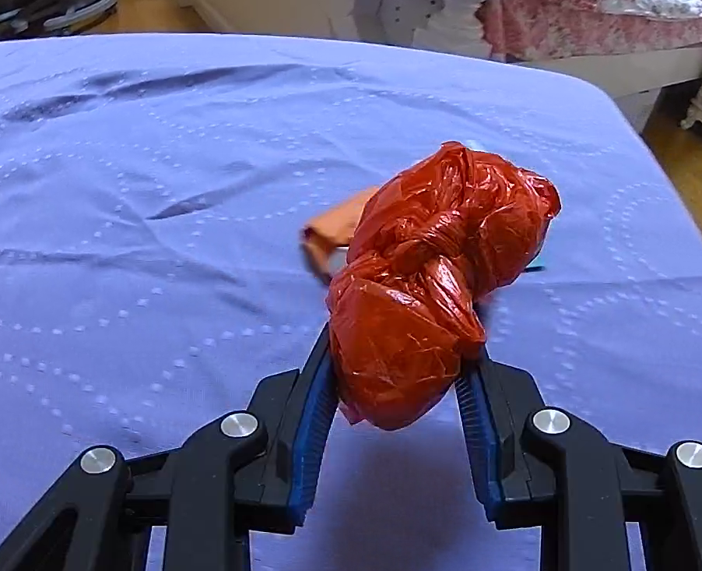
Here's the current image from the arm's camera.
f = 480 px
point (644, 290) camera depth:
8.5 inches.
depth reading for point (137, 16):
71.8 inches.
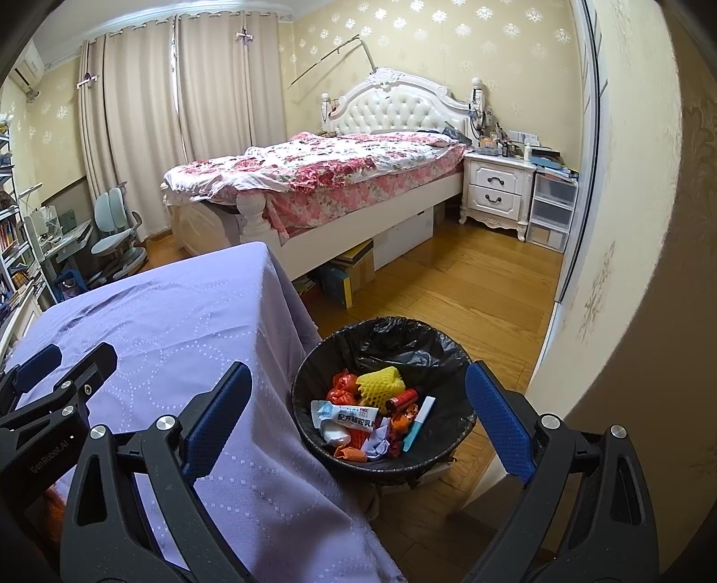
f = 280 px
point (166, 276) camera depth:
16.7 inches.
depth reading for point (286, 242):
36.9 inches.
